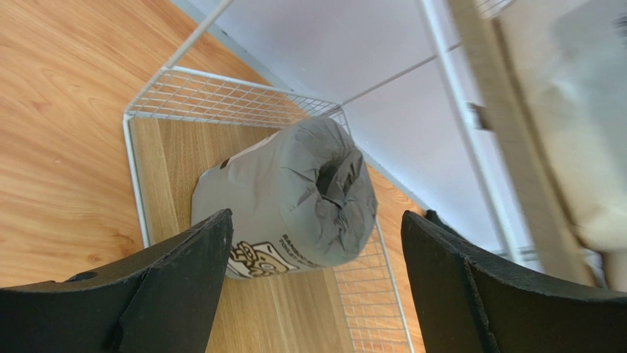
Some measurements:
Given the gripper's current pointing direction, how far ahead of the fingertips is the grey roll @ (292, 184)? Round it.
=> 4 centimeters.
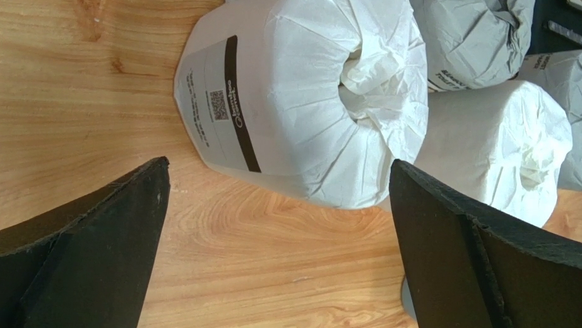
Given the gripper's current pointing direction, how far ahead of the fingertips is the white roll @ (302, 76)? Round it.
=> 4 centimeters.
